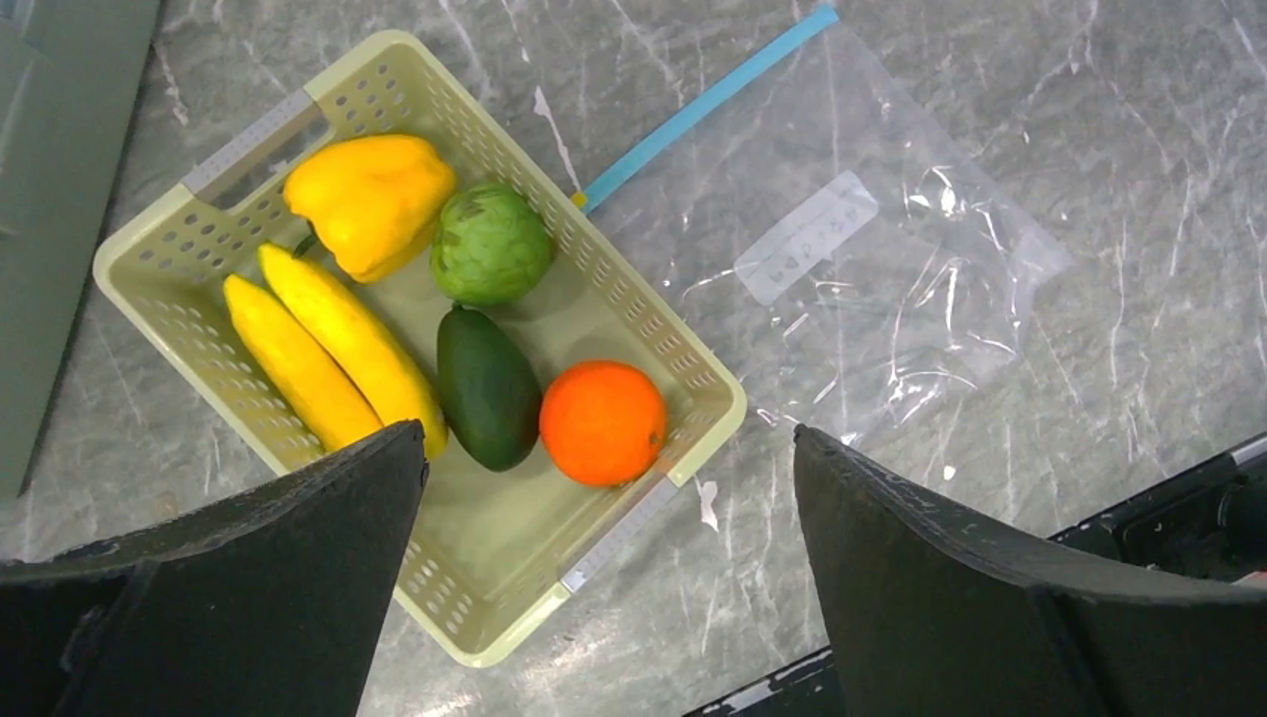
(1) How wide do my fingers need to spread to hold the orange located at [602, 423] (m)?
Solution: 0.073 m
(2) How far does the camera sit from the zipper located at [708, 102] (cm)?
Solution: 46.0 cm
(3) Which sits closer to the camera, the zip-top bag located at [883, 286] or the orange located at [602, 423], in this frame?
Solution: the orange
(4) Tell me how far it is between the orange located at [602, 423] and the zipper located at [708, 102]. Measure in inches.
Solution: 9.9 in
